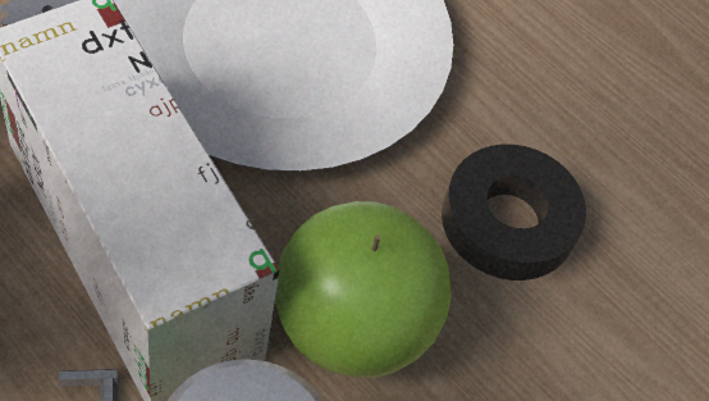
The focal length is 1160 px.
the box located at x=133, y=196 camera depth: 48.8 cm
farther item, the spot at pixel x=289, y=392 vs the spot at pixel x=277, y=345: the spot at pixel x=277, y=345
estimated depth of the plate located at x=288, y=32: 66.0 cm
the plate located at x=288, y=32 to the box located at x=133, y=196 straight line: 20.4 cm
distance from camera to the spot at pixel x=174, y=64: 63.3 cm
